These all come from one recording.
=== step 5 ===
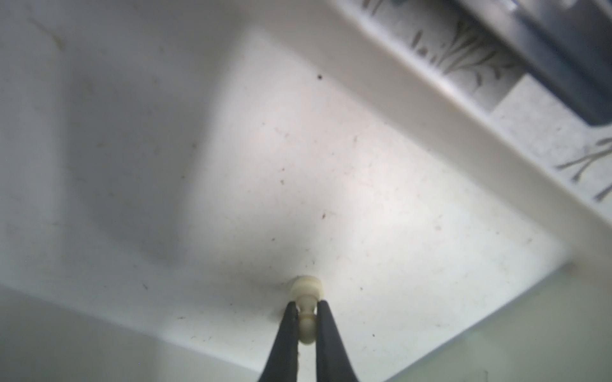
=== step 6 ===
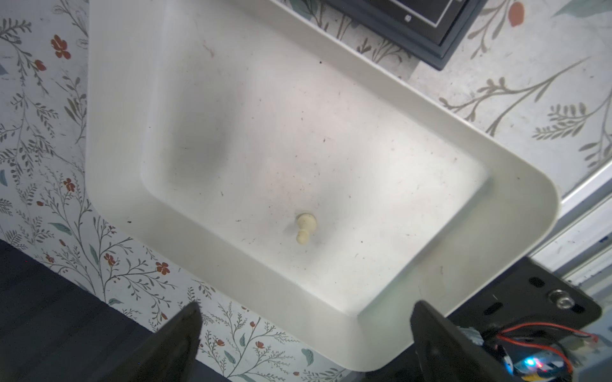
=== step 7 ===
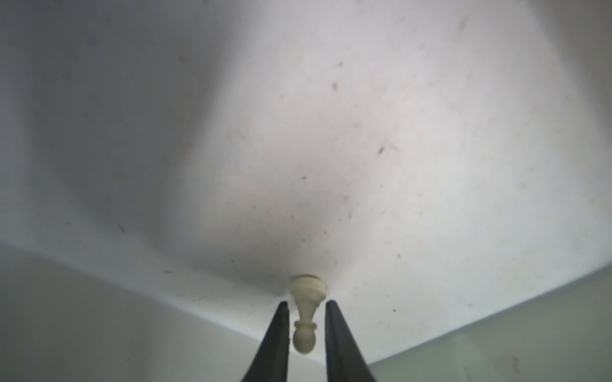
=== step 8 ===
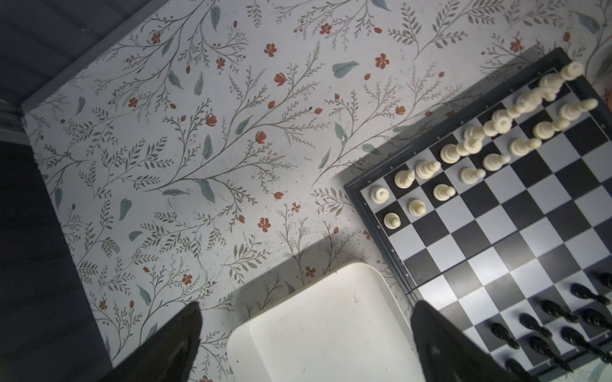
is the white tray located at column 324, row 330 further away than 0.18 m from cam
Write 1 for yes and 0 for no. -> 1
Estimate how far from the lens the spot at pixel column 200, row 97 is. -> 0.293 m
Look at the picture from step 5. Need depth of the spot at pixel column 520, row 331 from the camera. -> 0.106 m
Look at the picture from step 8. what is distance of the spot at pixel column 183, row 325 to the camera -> 0.081 m
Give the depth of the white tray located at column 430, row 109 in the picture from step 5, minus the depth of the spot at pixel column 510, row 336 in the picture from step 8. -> -0.140 m
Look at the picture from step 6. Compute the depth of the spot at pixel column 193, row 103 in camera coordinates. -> 0.166 m
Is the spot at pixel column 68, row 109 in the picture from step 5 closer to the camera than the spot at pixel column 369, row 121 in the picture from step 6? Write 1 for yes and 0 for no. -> 1
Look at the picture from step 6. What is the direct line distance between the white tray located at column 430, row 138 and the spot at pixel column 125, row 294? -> 0.383 m
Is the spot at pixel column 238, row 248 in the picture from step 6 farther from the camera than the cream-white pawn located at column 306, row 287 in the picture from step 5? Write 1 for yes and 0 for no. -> 1
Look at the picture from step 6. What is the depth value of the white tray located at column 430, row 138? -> 0.142 m
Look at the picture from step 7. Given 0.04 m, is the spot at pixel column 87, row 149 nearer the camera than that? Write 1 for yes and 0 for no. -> 0
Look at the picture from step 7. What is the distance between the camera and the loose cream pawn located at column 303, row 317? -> 0.088 m
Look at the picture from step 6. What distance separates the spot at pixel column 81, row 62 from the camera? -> 0.176 m
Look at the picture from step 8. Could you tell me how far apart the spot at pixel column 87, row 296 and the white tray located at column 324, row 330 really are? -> 0.345 m
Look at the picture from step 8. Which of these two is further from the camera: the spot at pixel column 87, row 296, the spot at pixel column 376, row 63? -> the spot at pixel column 87, row 296
